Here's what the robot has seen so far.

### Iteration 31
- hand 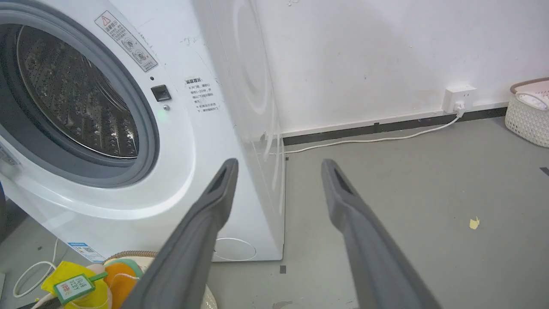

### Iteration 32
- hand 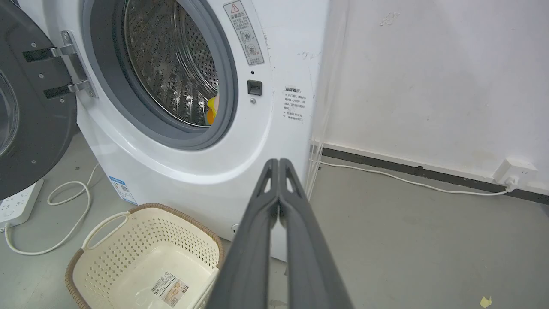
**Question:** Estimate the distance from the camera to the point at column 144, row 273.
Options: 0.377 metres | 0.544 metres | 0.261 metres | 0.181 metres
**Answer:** 0.544 metres

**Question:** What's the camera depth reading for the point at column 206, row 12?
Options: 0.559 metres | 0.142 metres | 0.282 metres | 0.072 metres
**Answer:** 0.282 metres

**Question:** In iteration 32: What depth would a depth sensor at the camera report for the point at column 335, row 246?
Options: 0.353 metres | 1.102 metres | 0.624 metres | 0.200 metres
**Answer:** 0.624 metres

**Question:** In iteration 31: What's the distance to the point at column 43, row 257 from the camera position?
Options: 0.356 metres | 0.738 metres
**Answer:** 0.738 metres

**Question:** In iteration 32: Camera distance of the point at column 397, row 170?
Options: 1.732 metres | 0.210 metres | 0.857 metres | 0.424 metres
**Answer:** 0.857 metres

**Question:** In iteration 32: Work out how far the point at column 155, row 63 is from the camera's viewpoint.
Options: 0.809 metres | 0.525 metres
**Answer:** 0.525 metres

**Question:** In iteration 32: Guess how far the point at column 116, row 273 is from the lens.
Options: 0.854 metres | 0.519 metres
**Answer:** 0.519 metres

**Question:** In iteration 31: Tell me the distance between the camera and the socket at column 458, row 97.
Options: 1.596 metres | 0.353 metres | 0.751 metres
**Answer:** 0.751 metres

